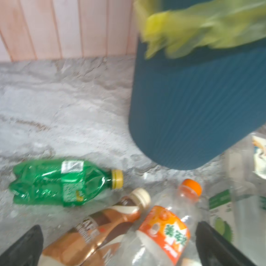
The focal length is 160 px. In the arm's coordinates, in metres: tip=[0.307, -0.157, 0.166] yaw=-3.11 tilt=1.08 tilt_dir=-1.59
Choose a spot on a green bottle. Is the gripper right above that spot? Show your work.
Green bottle: pixel (60, 182)
Where the gripper would land: (109, 247)
Gap right in the picture ≈ -0.072 m
Gap up in the picture ≈ 0.075 m
Picture right, in the arm's axes = (cos(yaw), sin(yaw)) = (cos(-3.11), sin(-3.11)) = (-1.000, -0.032)
Picture up, in the arm's axes = (-sin(yaw), cos(yaw)) = (0.032, -1.000)
Move = gap right · picture right + gap up · picture up = -0.072 · (-1.000, -0.032) + 0.075 · (0.032, -1.000) = (0.074, -0.073) m
New position = tip + move = (0.307, -0.157) + (0.074, -0.073) = (0.381, -0.230) m
Length of the move = √(0.074² + (-0.073)²) = 0.104 m
Lined up (within 0.02 m)? 0.104 ≥ 0.02, so no
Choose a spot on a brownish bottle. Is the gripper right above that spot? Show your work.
Brownish bottle: pixel (94, 231)
Where the gripper would land: (109, 247)
Gap right in the picture ≈ -0.018 m
Gap up in the picture ≈ 0.015 m
Picture right, in the arm's axes = (cos(yaw), sin(yaw)) = (cos(-3.11), sin(-3.11)) = (-1.000, -0.032)
Picture up, in the arm's axes = (-sin(yaw), cos(yaw)) = (0.032, -1.000)
Move = gap right · picture right + gap up · picture up = -0.018 · (-1.000, -0.032) + 0.015 · (0.032, -1.000) = (0.018, -0.014) m
New position = tip + move = (0.307, -0.157) + (0.018, -0.014) = (0.325, -0.171) m
Length of the move = √(0.018² + (-0.014)²) = 0.023 m
Lined up (within 0.02 m)? 0.023 ≥ 0.02, so no
